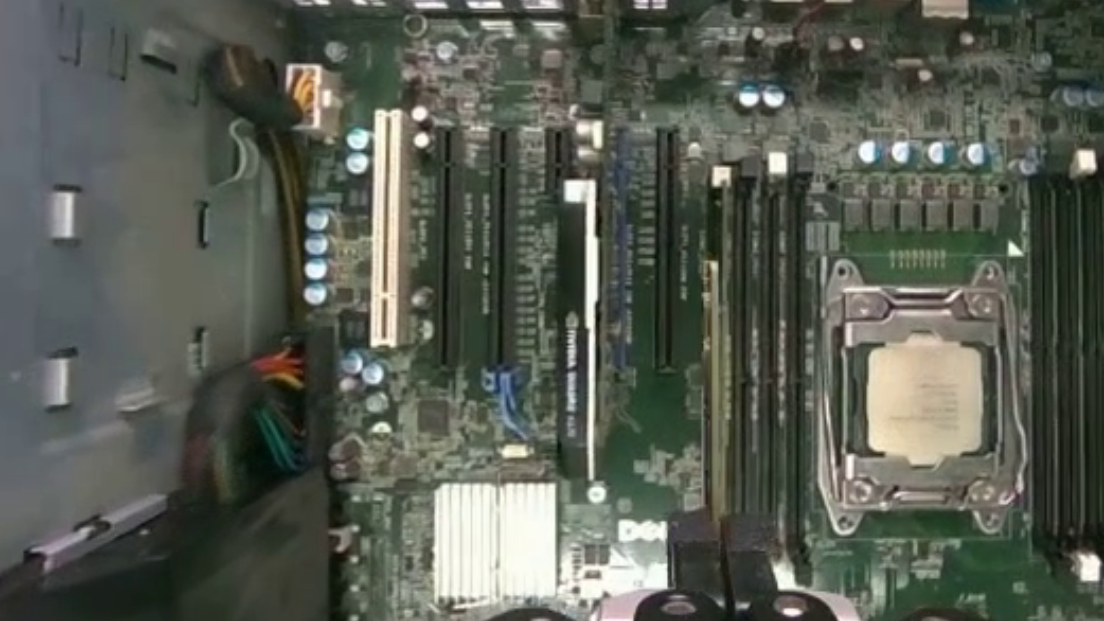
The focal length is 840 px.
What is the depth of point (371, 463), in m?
0.31
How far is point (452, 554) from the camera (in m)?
0.30
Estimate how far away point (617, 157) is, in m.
0.31
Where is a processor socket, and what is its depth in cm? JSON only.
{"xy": [918, 384], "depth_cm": 31.2}
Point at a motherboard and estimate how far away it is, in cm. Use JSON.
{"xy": [763, 263], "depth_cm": 31.8}
